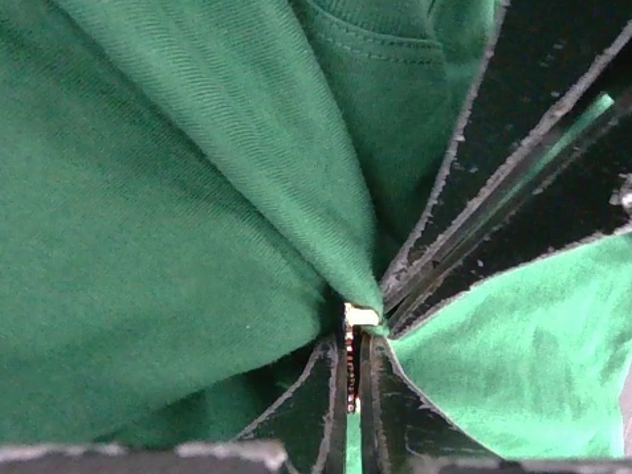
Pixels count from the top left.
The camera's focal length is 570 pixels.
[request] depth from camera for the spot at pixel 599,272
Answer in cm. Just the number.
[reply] 22.2
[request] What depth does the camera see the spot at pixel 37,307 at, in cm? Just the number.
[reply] 11.8
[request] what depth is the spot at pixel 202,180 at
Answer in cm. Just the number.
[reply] 13.0
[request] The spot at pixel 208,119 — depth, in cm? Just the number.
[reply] 12.1
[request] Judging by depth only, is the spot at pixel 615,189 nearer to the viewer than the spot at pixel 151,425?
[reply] yep
